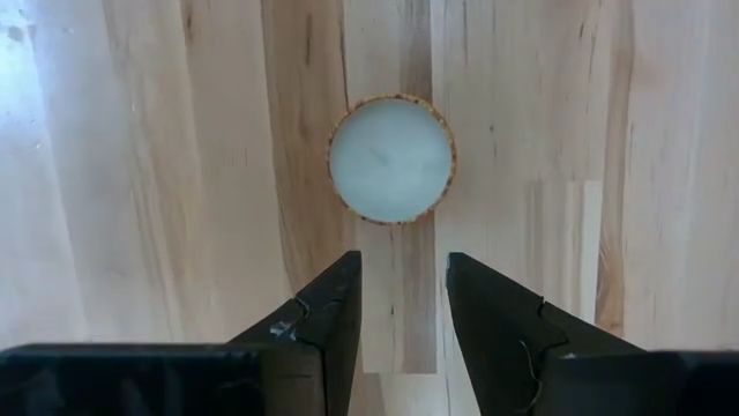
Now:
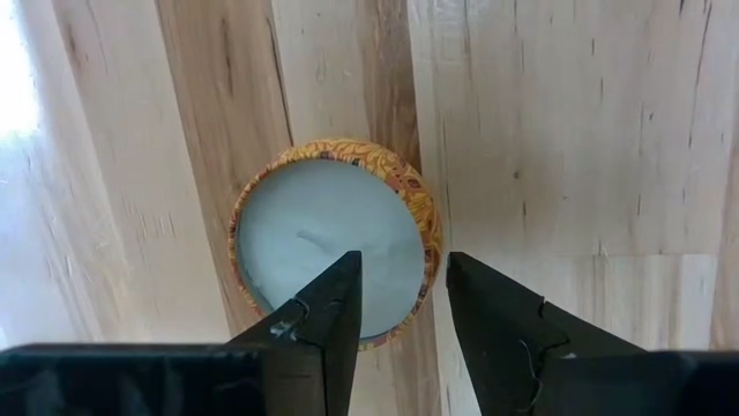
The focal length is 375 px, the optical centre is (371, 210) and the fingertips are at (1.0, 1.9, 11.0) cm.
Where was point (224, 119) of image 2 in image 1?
[300, 82]
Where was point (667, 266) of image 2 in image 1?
[577, 190]
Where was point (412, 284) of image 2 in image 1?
[437, 186]
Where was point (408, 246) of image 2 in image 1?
[438, 162]
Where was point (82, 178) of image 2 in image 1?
[176, 120]
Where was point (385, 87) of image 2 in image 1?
[413, 70]
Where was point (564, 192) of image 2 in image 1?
[518, 139]
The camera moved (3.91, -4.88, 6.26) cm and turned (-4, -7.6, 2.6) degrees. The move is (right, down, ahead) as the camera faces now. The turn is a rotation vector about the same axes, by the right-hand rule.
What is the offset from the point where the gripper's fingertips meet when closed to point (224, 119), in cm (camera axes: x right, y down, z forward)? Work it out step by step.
In image 1: (300, 82)
Lens distortion: small
With the camera's turn undone = (300, 82) rotated by (4, 7.6, -2.6) degrees = (343, 57)
Disparity in x = 343 - 224 = 119 px
Pixels from centre = 343 - 371 = -28 px
Depth = (focal length * move right - pixels from centre * move ahead) / disparity = (375 * 3.91 - (-28) * 6.26) / 119 = (1466.25 - (-175.28)) / 119 = 1641.53 / 119 = 13.8 cm
Right of the camera = (x - centre x) * depth / focal length = (224 - 371) * 13.8 / 375 = -5.4 cm
Down from the camera = (y - centre y) * depth / focal length = (119 - 210) * 13.8 / 375 = -3.3 cm
Offset = (right, down, depth) - fingertips = (-5.4, -3.3, 13.8) - (1.0, 1.9, 11.0) = (-6.4, -5.2, 2.8) cm
Between the fingers? no
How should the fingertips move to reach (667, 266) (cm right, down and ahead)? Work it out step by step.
In image 1: (577, 190)
Lens distortion: small
With the camera's turn undone = (577, 190) rotated by (4, 7.6, -2.6) degrees = (647, 149)
Disparity in y = 149 - 266 = -117 px
Pixels from centre = 149 - 210 = -61 px
Depth = (focal length * move down - pixels from centre * move ahead) / disparity = (375 * (-4.88) - (-61) * 6.26) / (-117) = (-1830 - (-381.86)) / (-117) = -1448.14 / (-117) = 12.4 cm
Right of the camera = (x - centre x) * depth / focal length = (667 - 371) * 12.4 / 375 = 9.8 cm
Down from the camera = (y - centre y) * depth / focal length = (266 - 210) * 12.4 / 375 = 1.9 cm
Offset = (right, down, depth) - fingertips = (9.8, 1.9, 12.4) - (1.0, 1.9, 11.0) = (8.8, 0.0, 1.4) cm
Between the fingers? no
